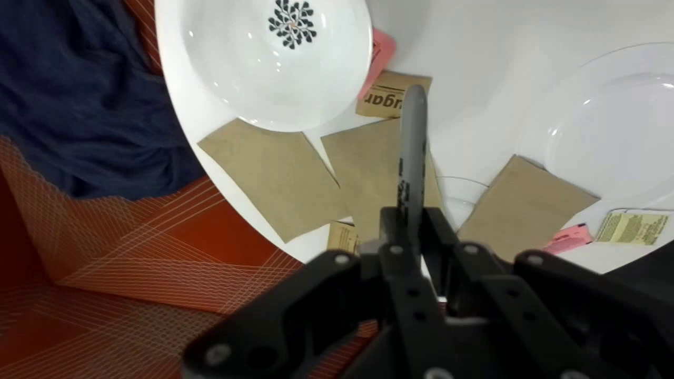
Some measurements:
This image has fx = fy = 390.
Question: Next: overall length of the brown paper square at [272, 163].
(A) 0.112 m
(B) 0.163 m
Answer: (B)

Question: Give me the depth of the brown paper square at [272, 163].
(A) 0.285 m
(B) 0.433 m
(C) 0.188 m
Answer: (B)

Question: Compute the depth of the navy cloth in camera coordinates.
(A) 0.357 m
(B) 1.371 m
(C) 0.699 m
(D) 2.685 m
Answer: (C)

